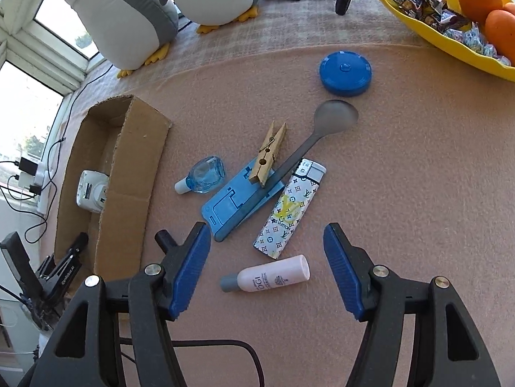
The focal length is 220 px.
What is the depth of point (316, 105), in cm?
19.6
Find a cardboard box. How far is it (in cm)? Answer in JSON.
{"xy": [119, 141], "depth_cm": 18.2}
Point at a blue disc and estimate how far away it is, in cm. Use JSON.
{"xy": [346, 73], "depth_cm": 18.0}
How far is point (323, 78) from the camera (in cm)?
18.7
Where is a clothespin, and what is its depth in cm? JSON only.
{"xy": [268, 153], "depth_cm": 17.9}
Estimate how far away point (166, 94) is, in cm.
27.8
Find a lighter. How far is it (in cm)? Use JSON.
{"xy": [300, 190], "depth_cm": 16.8}
